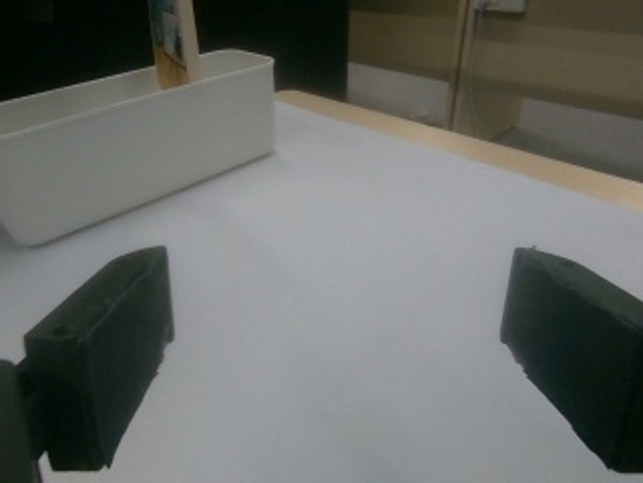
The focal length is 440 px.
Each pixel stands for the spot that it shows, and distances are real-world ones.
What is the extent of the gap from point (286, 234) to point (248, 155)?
13.5cm

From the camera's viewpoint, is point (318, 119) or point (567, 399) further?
point (318, 119)

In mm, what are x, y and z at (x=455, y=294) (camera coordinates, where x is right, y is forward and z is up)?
(85, 285, -34)

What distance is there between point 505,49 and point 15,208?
166.8 centimetres

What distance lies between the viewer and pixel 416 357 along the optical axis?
0.807ft

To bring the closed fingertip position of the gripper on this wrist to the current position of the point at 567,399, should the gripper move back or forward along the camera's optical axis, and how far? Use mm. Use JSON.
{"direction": "back", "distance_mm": 28}

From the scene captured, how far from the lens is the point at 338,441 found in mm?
206

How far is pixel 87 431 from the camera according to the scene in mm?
65

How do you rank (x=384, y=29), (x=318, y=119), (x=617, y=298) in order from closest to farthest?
(x=617, y=298) < (x=318, y=119) < (x=384, y=29)

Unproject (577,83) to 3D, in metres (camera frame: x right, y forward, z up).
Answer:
(0.847, 1.485, 0.523)

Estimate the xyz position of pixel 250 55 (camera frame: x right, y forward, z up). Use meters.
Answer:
(-0.075, 0.452, 0.194)

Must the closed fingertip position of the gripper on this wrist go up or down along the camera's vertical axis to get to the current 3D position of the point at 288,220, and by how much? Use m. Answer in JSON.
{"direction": "up", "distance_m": 0.024}

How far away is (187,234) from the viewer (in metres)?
0.35

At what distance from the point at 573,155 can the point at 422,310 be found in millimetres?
2035

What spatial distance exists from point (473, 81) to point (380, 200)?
1553mm

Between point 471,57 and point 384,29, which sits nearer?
point 471,57

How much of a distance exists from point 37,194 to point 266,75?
0.740 ft

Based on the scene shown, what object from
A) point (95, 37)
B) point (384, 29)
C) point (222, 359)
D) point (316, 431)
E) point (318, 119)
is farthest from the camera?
point (384, 29)

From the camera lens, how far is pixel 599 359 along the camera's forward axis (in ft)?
0.25

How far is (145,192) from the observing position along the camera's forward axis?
15.08 inches

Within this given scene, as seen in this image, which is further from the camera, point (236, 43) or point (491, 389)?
point (236, 43)

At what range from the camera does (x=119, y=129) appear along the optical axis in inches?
13.51

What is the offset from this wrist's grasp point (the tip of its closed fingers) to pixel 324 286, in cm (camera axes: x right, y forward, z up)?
(-0.1, 18.3, -2.4)

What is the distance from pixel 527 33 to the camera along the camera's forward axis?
4.932 ft

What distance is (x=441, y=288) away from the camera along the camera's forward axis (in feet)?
0.95

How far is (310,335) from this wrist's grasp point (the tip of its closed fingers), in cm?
15.6

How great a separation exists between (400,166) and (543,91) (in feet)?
4.59
